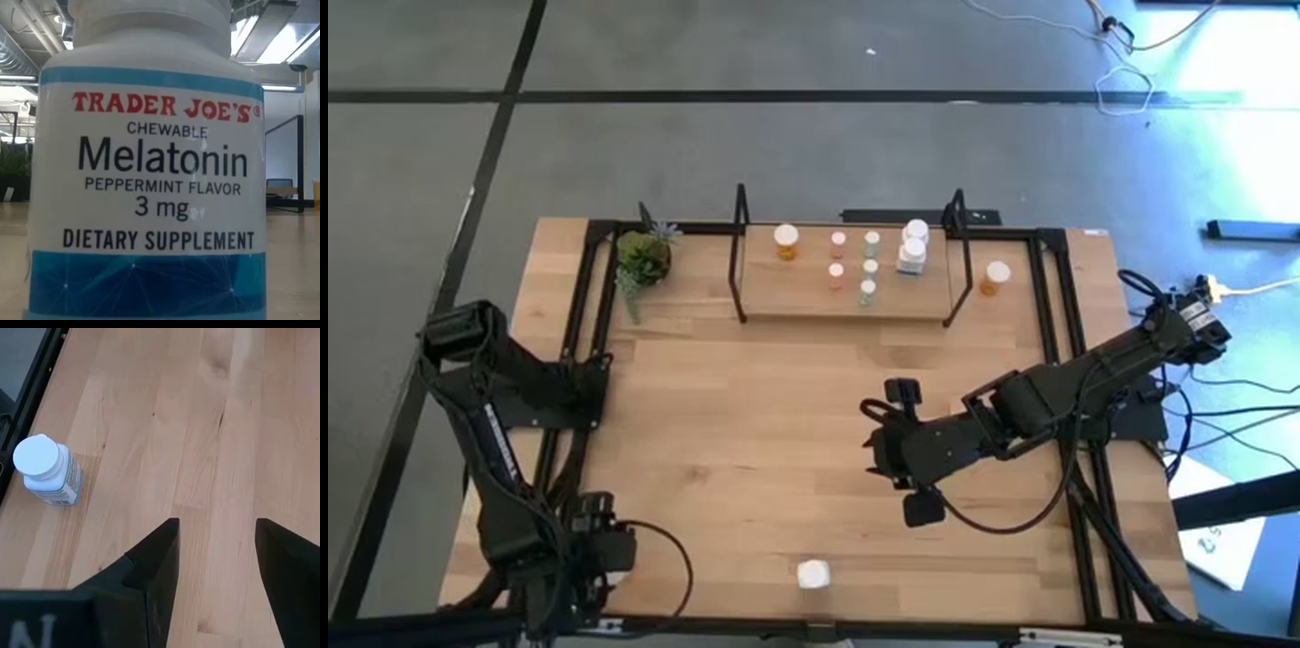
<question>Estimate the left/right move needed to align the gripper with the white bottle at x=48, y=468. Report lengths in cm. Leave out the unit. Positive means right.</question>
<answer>-13.7</answer>
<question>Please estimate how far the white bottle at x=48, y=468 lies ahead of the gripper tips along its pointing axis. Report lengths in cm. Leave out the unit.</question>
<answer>15.1</answer>
